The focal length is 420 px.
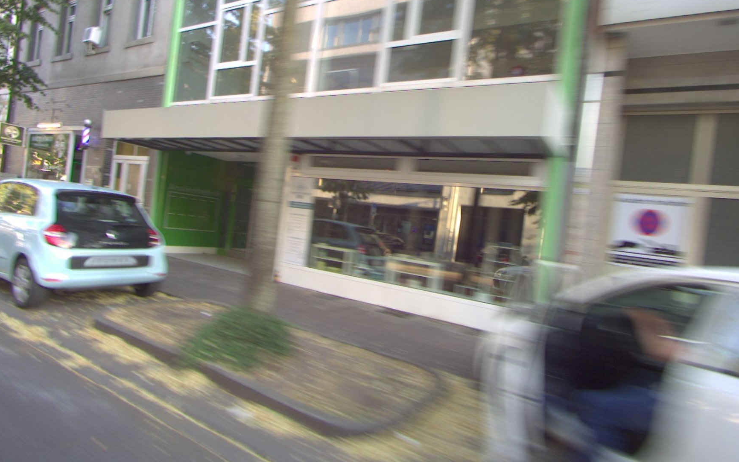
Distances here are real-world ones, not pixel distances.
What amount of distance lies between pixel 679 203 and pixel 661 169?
1.76 ft

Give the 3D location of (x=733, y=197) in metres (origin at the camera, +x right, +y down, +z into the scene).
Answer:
(5.05, -0.45, 5.69)

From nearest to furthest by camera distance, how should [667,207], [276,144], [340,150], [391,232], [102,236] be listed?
1. [276,144]
2. [102,236]
3. [667,207]
4. [340,150]
5. [391,232]

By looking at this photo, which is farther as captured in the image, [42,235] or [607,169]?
[607,169]

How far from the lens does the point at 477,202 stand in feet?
52.9

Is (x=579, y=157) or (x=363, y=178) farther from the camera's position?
(x=363, y=178)

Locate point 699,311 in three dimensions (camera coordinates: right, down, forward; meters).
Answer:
(2.64, 0.62, 3.28)

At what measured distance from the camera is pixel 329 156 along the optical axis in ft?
26.6

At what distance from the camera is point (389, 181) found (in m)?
7.42

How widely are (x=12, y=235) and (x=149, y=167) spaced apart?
6.28 metres

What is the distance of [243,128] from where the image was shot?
24.1ft

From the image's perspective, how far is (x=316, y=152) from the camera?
7.95 metres

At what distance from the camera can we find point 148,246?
6.04 m

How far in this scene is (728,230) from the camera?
5.70 meters

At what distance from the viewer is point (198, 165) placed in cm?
1171

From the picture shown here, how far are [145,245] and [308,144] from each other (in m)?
2.93

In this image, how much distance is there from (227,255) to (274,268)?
8583mm

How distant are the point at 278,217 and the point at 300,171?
431 centimetres

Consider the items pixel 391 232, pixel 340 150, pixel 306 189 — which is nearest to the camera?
pixel 340 150

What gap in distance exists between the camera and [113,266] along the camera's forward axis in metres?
5.63

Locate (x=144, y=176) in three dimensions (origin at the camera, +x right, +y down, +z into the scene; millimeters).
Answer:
(-6222, -1447, 11901)

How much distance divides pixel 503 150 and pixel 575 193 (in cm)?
115

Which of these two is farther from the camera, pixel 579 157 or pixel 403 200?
pixel 403 200
